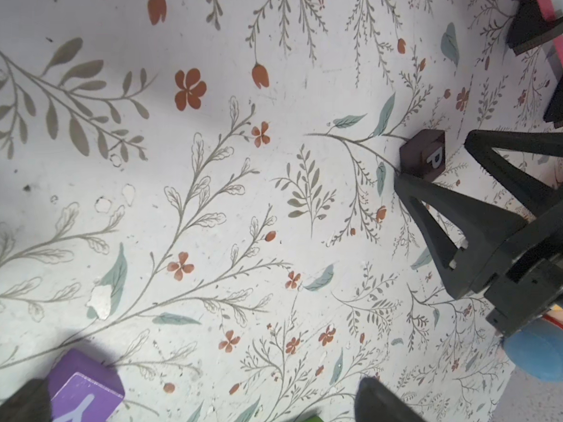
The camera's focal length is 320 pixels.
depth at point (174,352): 16.6 cm
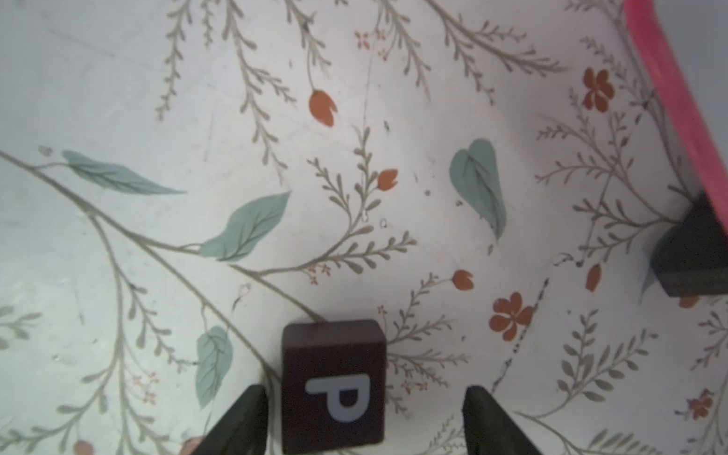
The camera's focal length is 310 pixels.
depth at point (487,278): 11.0 cm
